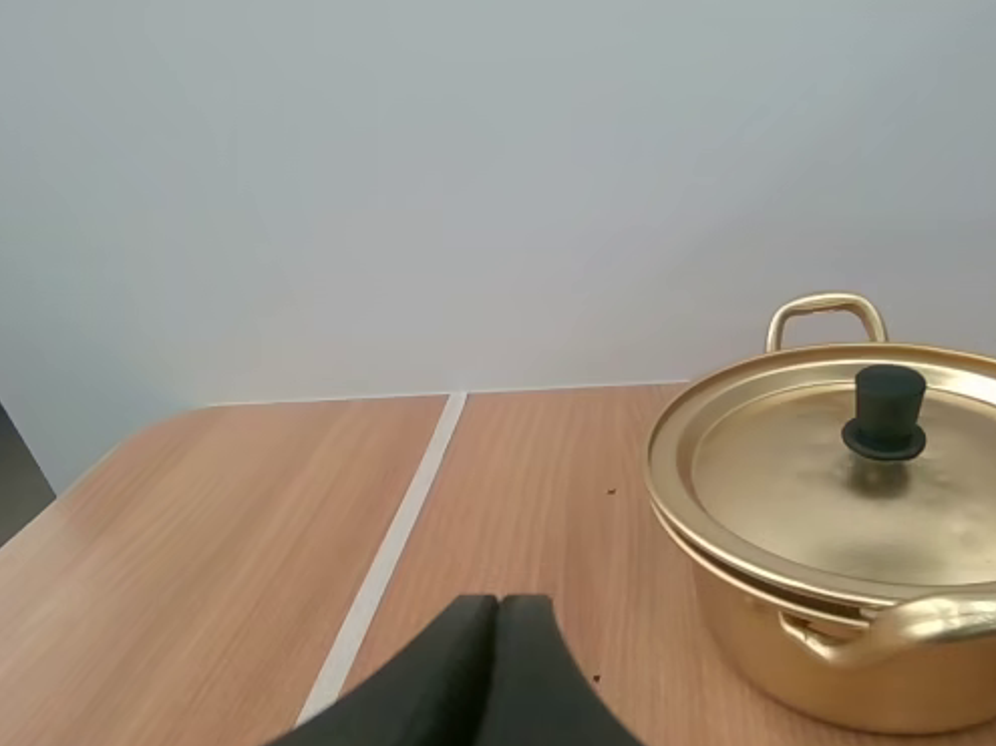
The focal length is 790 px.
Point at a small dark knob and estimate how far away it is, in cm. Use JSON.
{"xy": [886, 433], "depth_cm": 26.4}
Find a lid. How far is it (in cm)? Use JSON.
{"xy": [944, 469], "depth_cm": 25.9}
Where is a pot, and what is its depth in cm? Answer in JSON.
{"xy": [908, 523], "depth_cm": 23.8}
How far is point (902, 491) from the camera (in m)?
0.249
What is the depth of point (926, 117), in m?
0.402
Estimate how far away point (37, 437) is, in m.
0.561
